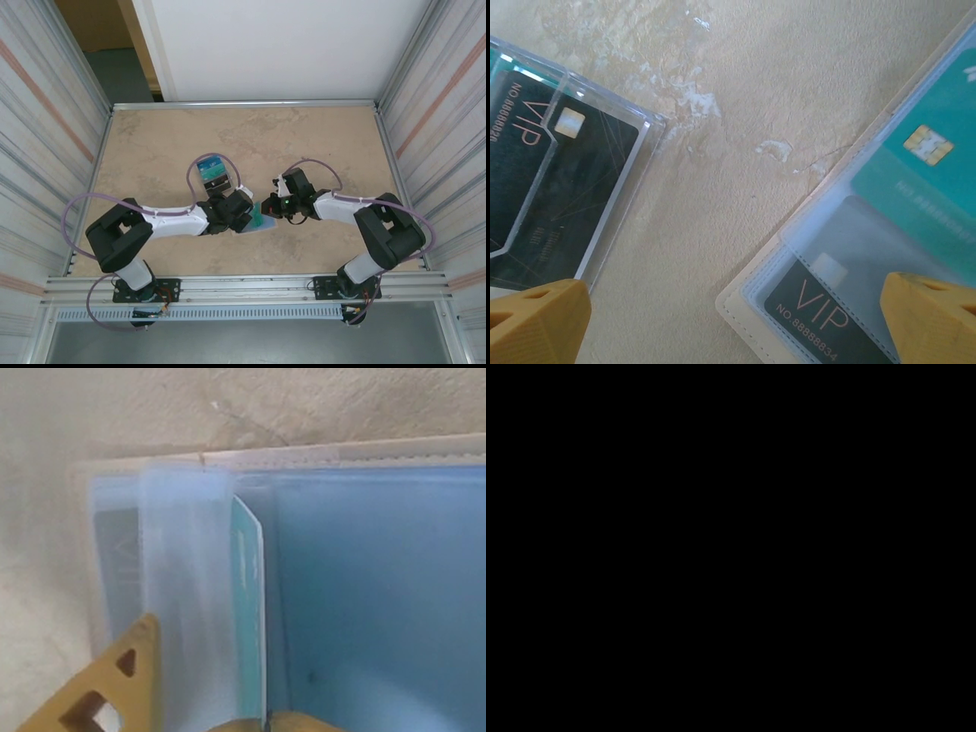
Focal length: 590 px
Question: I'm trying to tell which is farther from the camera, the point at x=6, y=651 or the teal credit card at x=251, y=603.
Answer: The point at x=6, y=651.

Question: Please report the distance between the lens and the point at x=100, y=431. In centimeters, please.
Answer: 18.1 cm.

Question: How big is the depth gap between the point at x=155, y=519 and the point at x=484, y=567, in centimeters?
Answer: 6.6 cm.

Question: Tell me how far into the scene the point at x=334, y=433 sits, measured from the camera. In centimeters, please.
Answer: 11.5 cm.

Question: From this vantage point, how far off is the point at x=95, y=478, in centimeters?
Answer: 18.7 cm.

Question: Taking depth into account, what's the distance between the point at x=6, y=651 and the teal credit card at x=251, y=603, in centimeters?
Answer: 19.1 cm.

